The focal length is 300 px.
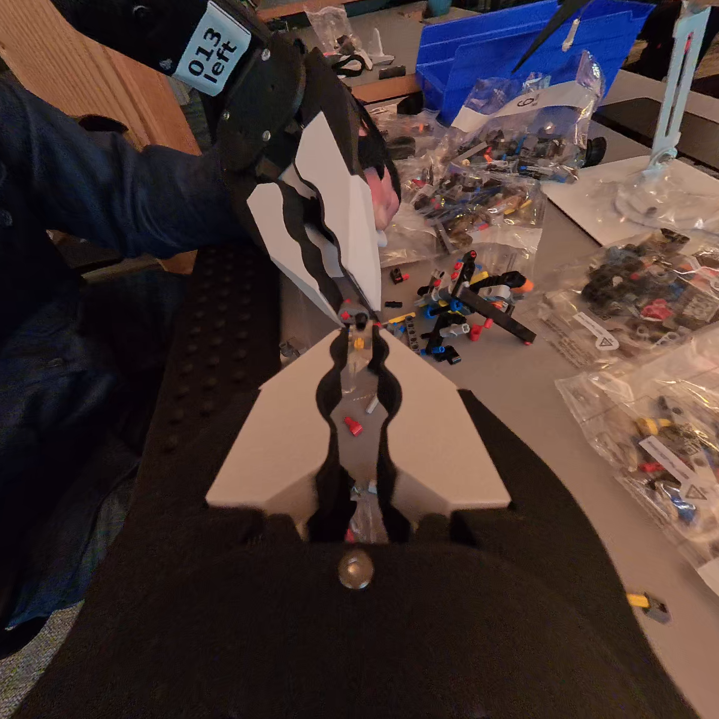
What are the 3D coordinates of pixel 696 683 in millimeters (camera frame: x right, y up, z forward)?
(145, -139, 130)

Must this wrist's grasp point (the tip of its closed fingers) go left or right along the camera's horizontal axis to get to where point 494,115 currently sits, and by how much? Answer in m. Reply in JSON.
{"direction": "right", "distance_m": 0.190}

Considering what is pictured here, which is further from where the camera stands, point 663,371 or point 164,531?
point 663,371

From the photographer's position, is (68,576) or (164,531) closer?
(164,531)

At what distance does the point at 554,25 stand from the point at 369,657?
60.7cm

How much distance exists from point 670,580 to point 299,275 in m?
0.244

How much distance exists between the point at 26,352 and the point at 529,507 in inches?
15.53

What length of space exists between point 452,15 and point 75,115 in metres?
1.208

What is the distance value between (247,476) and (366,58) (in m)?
0.958

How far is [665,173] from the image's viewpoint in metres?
0.317

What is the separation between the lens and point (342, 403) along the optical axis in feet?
0.763

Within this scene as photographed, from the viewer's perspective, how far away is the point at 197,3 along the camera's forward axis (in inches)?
5.26

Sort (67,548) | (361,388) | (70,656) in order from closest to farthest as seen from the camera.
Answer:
(70,656)
(361,388)
(67,548)

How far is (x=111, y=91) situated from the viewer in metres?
0.515

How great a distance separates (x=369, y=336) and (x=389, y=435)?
7.2 centimetres

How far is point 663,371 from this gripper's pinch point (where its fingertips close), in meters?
0.214

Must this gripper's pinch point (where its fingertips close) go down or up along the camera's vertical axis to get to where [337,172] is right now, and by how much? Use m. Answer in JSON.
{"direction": "up", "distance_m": 0.077}

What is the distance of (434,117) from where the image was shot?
54.1cm

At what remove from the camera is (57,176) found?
290 millimetres

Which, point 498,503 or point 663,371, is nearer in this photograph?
point 498,503

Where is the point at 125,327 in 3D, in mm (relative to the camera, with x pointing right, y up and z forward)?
(-327, 45, 422)

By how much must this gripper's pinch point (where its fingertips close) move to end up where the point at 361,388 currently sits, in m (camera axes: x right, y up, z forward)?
(0.001, -0.038, 0.086)

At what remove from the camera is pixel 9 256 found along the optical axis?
254mm

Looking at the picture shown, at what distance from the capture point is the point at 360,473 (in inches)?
7.89

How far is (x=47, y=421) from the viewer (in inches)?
10.29

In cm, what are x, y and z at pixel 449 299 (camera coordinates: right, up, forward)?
(6.5, 4.3, 21.8)

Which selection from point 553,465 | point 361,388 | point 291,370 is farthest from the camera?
point 361,388
